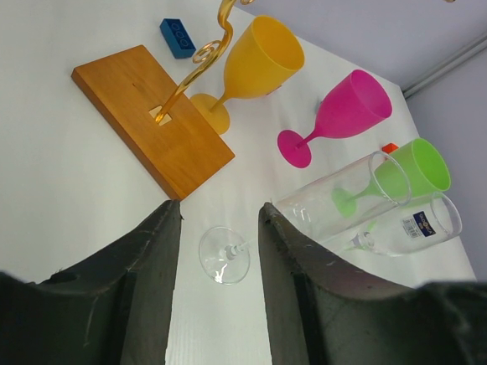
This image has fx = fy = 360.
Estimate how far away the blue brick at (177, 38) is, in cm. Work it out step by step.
True size ≈ 7.1 cm
Opposite edges: (167, 18), (187, 57)
Apparent size = √((187 - 167)² + (57 - 18)²) = 44 px
Depth = focal length · true size / apparent size = 360 · 7.1 / 44 = 58.1 cm
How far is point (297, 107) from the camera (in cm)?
69.3
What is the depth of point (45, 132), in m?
0.408
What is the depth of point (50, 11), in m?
0.488
